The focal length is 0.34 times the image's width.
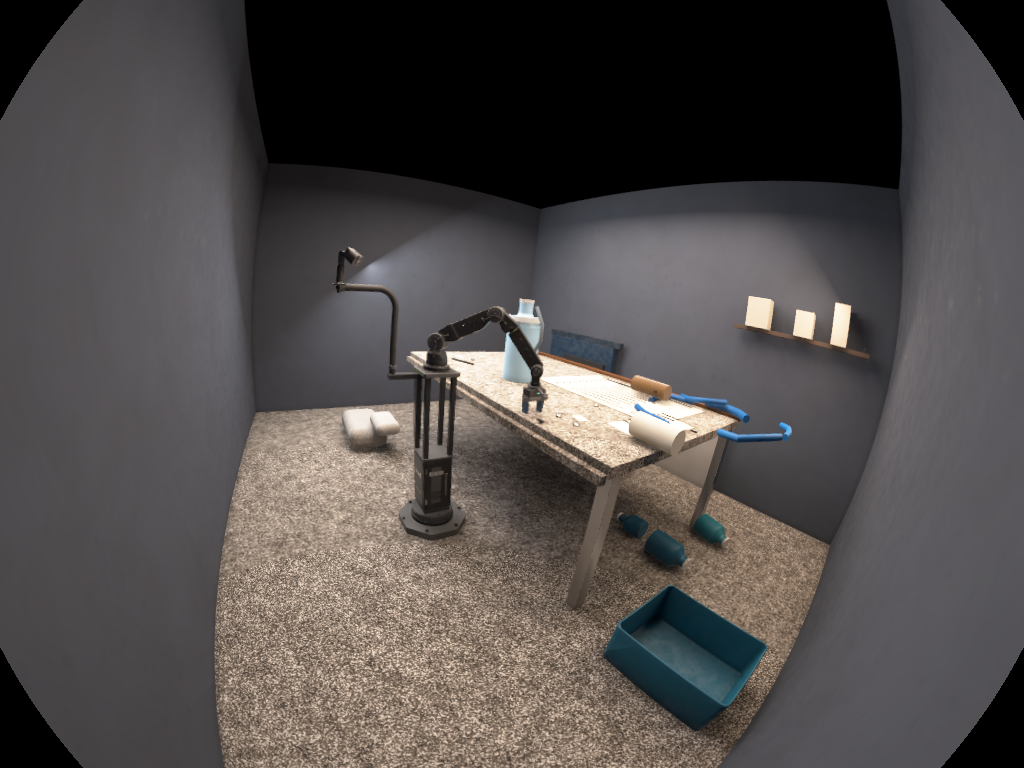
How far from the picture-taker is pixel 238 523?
1.440m

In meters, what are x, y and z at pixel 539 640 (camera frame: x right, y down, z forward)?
(0.113, 1.053, 1.153)

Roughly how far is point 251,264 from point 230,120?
6.003 ft

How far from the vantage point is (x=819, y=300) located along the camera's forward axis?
1.722 metres

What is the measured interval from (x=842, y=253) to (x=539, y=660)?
9.825 feet

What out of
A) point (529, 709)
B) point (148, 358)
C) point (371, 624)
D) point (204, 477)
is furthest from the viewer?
point (204, 477)

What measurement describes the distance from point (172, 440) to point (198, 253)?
2.941 feet

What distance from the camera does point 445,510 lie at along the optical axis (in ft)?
6.083

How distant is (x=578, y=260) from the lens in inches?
148.26

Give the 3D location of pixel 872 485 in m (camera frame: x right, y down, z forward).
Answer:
(1.820, 0.512, 1.012)

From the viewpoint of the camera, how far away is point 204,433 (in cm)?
127.6

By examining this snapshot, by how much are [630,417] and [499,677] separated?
4.391 feet

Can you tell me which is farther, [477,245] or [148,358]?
[477,245]

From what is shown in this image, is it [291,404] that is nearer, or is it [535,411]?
[535,411]

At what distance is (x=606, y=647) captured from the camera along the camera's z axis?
106.0 cm

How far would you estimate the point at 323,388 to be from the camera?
3364mm

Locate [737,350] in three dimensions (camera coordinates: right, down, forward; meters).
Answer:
(1.780, -0.265, 2.334)

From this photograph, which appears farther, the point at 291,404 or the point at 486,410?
the point at 291,404

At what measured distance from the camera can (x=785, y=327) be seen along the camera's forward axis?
6.485ft

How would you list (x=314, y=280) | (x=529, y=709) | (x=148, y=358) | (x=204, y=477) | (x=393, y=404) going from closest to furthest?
(x=148, y=358) < (x=529, y=709) < (x=204, y=477) < (x=314, y=280) < (x=393, y=404)

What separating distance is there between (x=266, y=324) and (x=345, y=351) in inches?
36.32

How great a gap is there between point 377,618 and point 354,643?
167 mm

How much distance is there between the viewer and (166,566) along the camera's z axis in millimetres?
598
